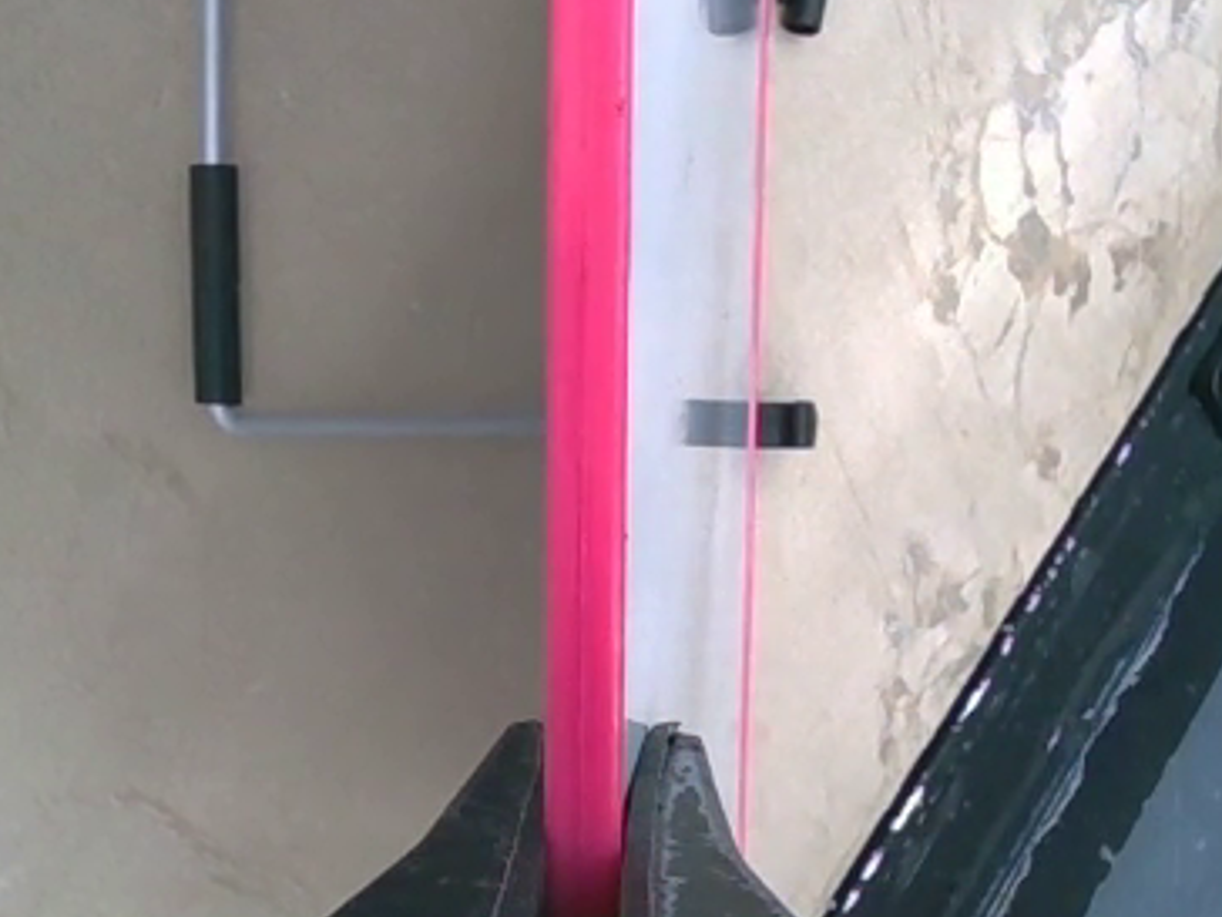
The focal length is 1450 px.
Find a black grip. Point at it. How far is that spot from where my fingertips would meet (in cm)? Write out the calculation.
Where the fingertips would meet: pixel (599, 761), depth ≈ 14.8 cm
Black grip: pixel (213, 176), depth ≈ 31.9 cm
Ahead = object depth − fingertip depth = 31.9 − 14.8 = 17.1 cm
Right of the fingertips ≈ -9.5 cm
Down from the fingertips ≈ -10.1 cm
Total distance = √(ahead² + right² + down²) = √(17.1² + (-9.5)² + (-10.1)²) = 22.0 cm
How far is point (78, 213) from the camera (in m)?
0.31
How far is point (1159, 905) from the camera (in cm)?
59.1
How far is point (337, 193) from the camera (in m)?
0.34
